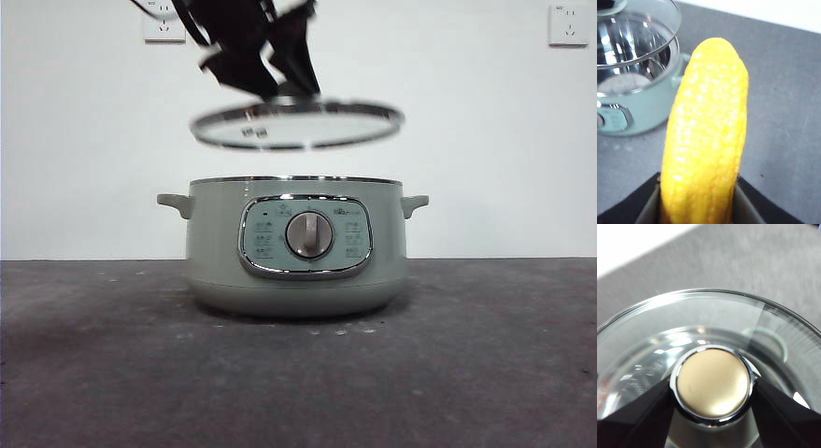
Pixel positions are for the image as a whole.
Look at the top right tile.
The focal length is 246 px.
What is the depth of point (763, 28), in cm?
76.4
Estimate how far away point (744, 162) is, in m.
0.499
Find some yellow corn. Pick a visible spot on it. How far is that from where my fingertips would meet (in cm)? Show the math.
Where the fingertips would meet: at (698, 177), depth ≈ 13.4 cm
Yellow corn: at (705, 142), depth ≈ 10.0 cm
Forward = object depth - fingertip depth = 10.0 - 13.4 = -3.4 cm
Right of the fingertips ≈ 0.3 cm
Down from the fingertips ≈ -2.1 cm
Straight-line distance = √(forward² + right² + down²) = √((-3.4)² + 0.3² + (-2.1)²) = 4.0 cm
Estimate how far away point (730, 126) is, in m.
0.103
